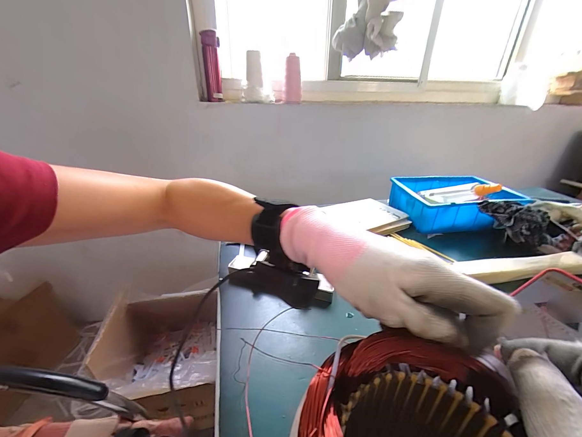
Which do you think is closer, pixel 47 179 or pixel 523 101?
pixel 47 179

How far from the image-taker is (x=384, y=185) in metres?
1.27

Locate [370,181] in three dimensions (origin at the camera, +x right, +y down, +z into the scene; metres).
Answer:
(0.398, -0.183, 1.258)

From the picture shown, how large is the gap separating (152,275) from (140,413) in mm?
707

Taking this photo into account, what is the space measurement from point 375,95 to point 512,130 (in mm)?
729

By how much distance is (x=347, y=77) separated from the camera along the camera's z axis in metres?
1.05

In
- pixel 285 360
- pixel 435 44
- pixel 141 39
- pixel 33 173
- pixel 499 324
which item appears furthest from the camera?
pixel 435 44

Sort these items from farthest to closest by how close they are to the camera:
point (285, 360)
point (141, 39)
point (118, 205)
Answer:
1. point (141, 39)
2. point (285, 360)
3. point (118, 205)

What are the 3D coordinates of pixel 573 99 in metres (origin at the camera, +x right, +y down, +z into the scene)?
(1.430, -0.599, 1.278)

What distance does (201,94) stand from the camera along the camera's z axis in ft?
2.90

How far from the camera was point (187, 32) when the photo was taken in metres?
0.78

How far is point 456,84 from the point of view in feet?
3.89

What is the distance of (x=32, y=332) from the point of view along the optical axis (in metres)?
0.91

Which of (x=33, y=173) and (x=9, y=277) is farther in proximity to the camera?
(x=9, y=277)

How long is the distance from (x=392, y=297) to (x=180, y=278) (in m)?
1.12

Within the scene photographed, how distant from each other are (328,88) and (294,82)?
212mm

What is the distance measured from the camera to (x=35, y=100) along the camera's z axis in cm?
123.0

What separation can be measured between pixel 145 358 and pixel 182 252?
0.40 meters

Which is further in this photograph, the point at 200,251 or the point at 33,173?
the point at 200,251

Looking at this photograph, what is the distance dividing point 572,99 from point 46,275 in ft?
8.40

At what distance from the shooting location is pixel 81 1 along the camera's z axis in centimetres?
90.7

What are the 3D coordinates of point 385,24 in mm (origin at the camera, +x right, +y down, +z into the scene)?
(330, -679, 885)

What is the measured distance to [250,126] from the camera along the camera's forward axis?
986 mm
